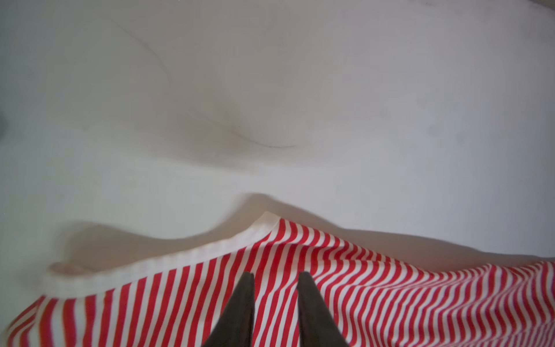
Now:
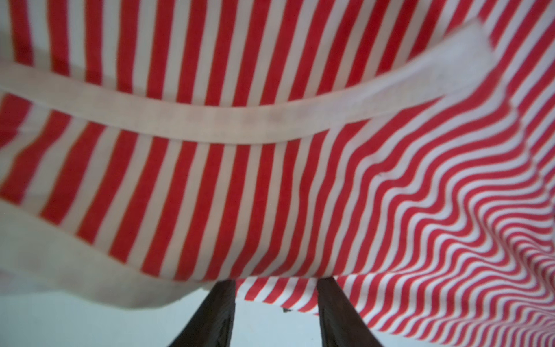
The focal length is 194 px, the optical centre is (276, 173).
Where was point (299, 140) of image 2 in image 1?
out of view
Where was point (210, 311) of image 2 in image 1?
on the gripper
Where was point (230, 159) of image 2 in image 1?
out of view
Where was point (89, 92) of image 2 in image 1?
out of view
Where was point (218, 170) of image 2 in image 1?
out of view
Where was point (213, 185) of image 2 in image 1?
out of view
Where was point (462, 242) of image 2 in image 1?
out of view
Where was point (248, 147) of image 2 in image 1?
out of view
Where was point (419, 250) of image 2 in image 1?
out of view
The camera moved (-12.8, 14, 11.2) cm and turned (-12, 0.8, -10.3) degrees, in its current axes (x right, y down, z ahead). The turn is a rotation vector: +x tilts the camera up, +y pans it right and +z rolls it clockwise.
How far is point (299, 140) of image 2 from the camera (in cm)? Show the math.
Match in image 1: out of view, so can't triangulate
Depth ≈ 8.6 cm
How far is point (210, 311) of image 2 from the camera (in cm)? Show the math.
Match in image 1: it moves with the camera, so can't triangulate
Depth ≈ 6.8 cm
